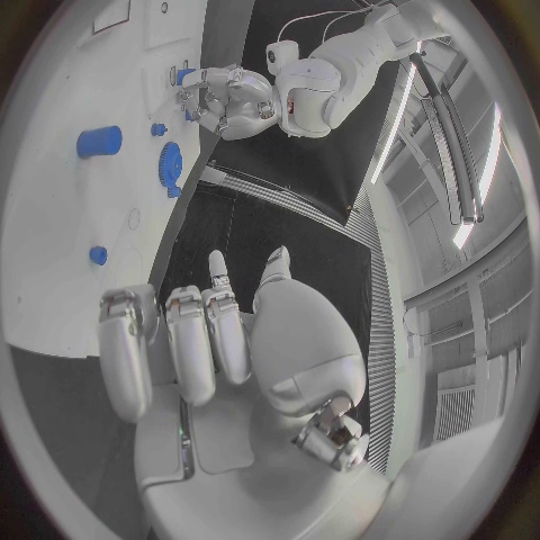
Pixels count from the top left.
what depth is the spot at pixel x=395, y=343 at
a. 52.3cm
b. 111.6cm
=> b
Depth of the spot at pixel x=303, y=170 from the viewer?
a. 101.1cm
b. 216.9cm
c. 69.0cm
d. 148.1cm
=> a
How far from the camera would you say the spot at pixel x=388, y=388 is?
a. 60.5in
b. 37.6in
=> b
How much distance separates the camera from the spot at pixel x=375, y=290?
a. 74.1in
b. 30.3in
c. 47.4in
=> c
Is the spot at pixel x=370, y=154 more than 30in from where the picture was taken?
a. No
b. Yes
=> b
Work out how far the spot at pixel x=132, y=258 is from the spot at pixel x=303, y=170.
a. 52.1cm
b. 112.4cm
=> b
